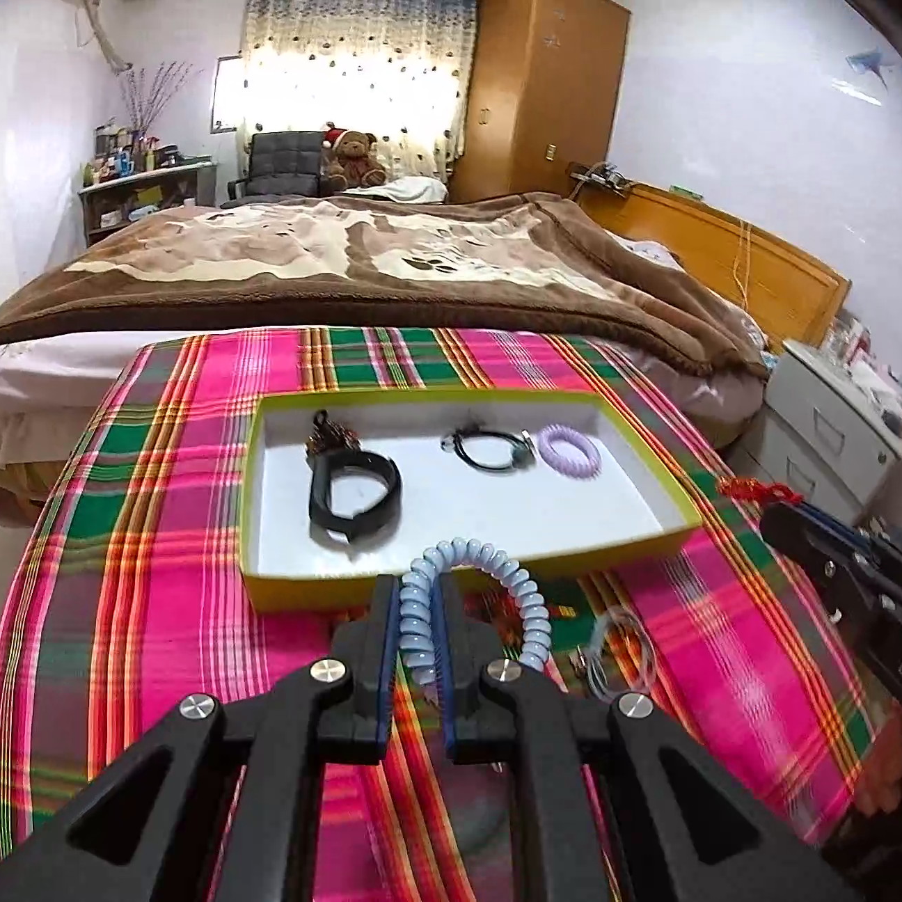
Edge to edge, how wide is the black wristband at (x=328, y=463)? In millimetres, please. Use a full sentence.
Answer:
Width-wise, the black wristband at (x=328, y=463) comes in at 51 millimetres.
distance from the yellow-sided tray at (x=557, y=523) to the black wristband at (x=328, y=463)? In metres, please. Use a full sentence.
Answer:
distance from the yellow-sided tray at (x=557, y=523) to the black wristband at (x=328, y=463) is roughly 0.150 metres
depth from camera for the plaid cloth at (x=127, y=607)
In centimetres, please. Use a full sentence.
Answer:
From the lens, the plaid cloth at (x=127, y=607) is about 18.2 centimetres away.
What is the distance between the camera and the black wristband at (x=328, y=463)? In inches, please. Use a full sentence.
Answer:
The z-distance from the camera to the black wristband at (x=328, y=463) is 10.2 inches.
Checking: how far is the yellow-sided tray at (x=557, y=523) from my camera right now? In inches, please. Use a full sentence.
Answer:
Relative to the camera, the yellow-sided tray at (x=557, y=523) sits at a depth of 10.4 inches.
